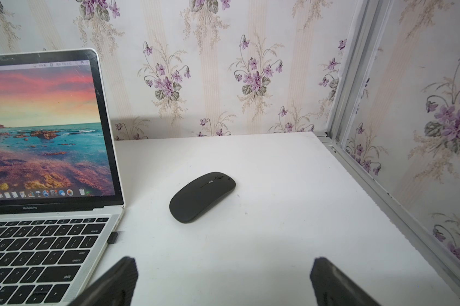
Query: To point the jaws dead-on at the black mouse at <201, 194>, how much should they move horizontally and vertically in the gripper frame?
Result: left: 3.1 centimetres and down: 8.0 centimetres
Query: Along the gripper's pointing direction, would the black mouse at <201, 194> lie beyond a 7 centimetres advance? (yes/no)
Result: yes
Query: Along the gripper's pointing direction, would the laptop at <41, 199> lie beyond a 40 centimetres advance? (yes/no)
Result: no
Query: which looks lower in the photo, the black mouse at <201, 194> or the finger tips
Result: the finger tips
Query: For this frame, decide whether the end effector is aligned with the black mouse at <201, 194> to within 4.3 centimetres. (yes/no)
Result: no
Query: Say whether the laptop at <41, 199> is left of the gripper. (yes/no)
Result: yes
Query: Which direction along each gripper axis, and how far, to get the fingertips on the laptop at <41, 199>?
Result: left: 28.2 centimetres, down: 8.8 centimetres and forward: 16.7 centimetres
